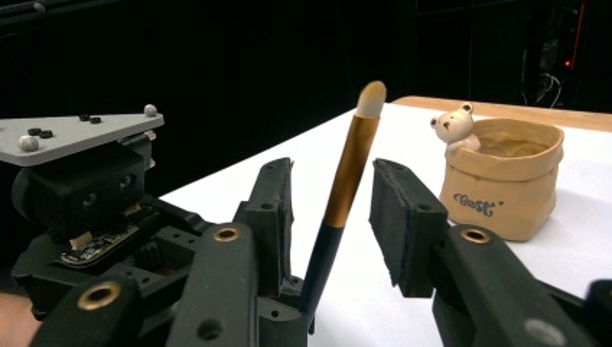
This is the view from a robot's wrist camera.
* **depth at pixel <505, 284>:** 2.2in.
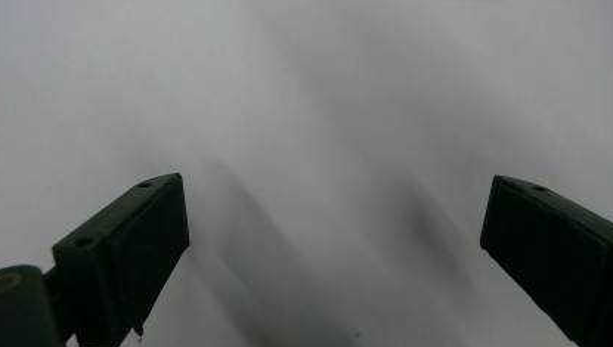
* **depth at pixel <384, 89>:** 4.5in.
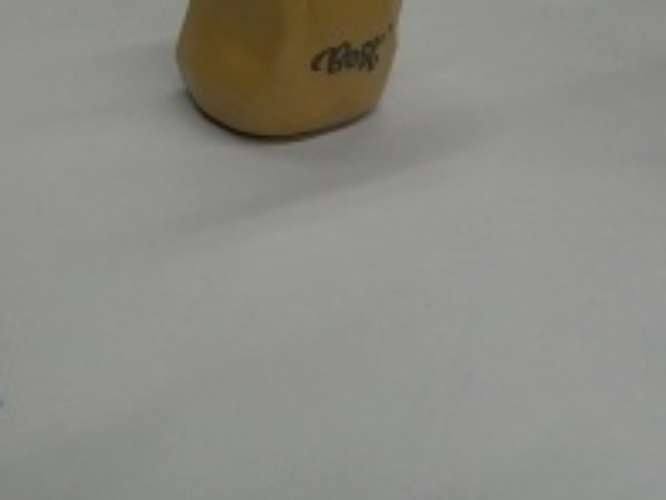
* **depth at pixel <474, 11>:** 16.5in.
